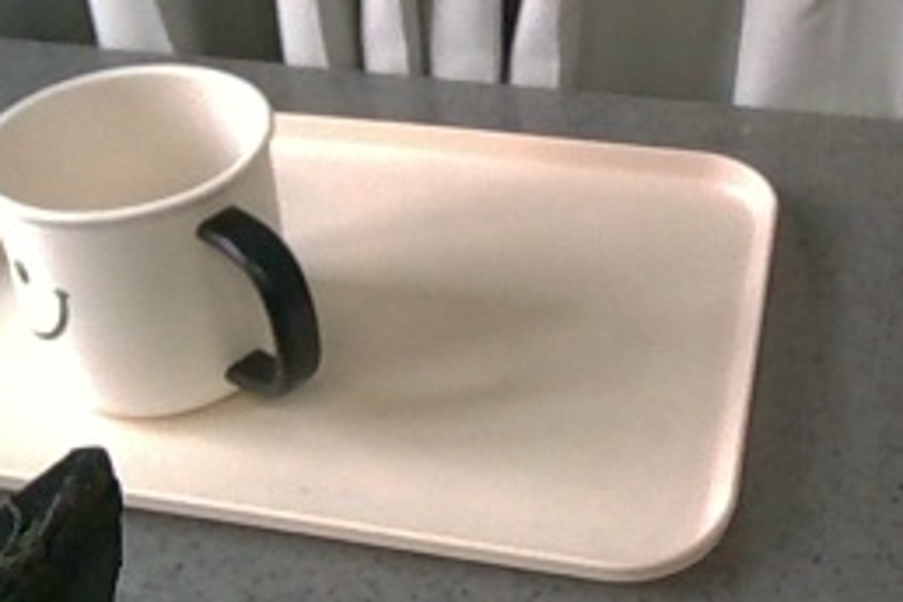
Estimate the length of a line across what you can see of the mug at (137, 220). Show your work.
True span: about 12.3 cm
Edge pixels: (105, 71), (178, 409)
Span in pixels = sqrt((178 - 105)^2 + (409 - 71)^2) = 346 px
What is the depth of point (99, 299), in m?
0.42
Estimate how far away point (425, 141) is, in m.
0.60
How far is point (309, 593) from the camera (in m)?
0.40
